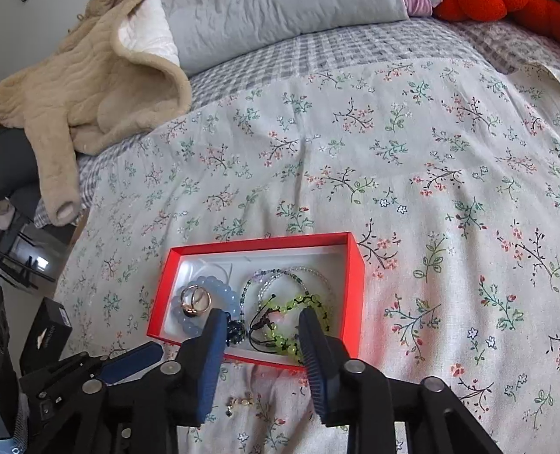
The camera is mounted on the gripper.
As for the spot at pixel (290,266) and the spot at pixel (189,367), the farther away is the spot at pixel (290,266).
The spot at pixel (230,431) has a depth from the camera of 18.3 cm.
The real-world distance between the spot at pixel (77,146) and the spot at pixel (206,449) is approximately 104.8 cm.
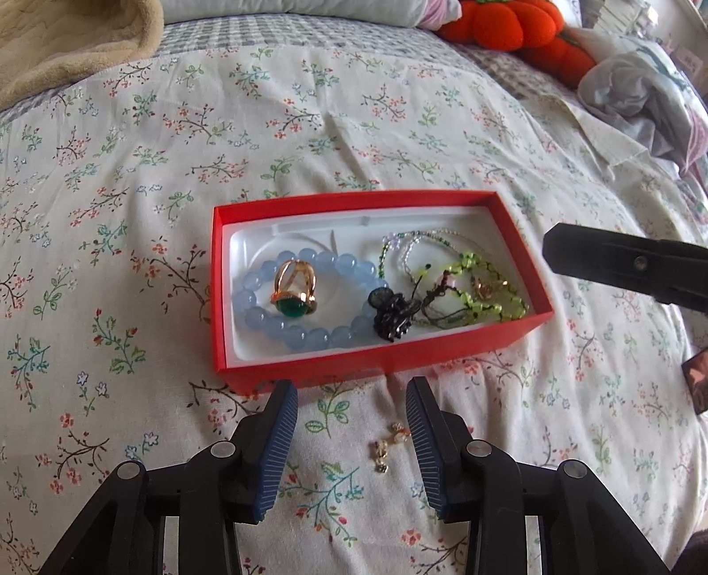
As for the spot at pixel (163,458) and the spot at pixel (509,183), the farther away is the spot at pixel (509,183).
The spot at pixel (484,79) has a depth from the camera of 39.7 cm.
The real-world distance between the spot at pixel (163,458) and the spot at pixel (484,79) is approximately 58.8 cm.
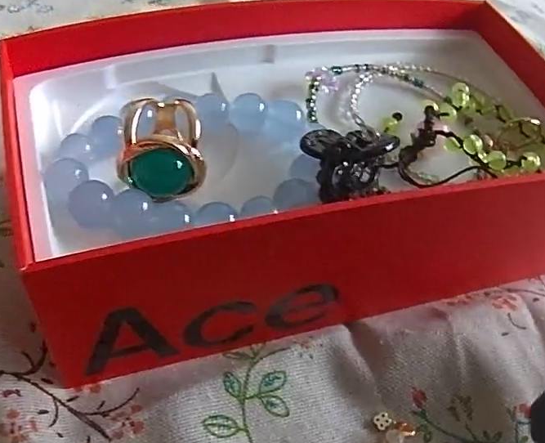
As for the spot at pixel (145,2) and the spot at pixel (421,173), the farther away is the spot at pixel (145,2).
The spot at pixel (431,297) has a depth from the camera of 18.5 cm.
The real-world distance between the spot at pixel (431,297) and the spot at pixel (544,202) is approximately 4.7 cm.
